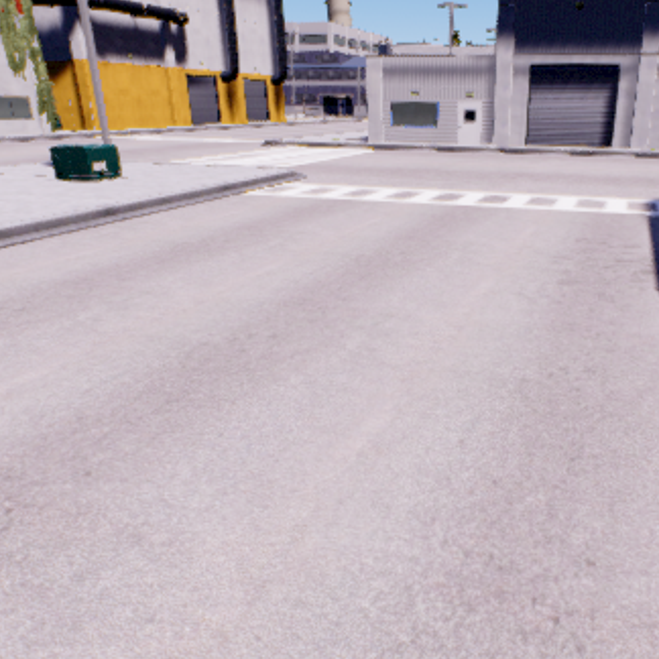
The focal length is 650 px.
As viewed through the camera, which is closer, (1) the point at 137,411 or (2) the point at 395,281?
(1) the point at 137,411

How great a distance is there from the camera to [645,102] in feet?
114

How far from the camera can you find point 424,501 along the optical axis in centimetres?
454

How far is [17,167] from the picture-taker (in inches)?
1040

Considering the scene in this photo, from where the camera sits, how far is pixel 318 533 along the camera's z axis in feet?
14.1

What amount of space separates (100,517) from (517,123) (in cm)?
3838

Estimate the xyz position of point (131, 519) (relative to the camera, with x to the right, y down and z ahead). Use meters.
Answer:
(-1.31, 1.31, 4.65)

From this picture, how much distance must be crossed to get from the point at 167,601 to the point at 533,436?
10.2 ft

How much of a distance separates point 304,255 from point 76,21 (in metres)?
49.2

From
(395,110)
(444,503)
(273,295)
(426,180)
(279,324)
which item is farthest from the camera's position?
(395,110)

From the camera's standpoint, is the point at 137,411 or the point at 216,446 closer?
the point at 216,446

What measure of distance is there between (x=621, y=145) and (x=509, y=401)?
35559 mm

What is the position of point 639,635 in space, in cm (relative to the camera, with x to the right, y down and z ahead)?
(166, 165, 316)

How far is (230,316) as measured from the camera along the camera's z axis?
29.5 ft

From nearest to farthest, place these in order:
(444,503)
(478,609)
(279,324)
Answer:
(478,609) < (444,503) < (279,324)

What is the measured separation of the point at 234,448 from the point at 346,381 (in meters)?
1.59

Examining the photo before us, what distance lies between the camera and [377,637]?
3.38 m

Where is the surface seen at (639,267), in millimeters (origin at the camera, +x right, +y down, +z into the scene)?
(5449, -1090, 10761)

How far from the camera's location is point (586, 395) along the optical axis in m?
6.01

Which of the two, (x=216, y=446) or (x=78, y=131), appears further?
(x=78, y=131)

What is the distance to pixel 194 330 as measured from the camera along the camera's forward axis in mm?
8483

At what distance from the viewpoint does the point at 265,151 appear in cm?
3802

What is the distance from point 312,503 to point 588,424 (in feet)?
8.47
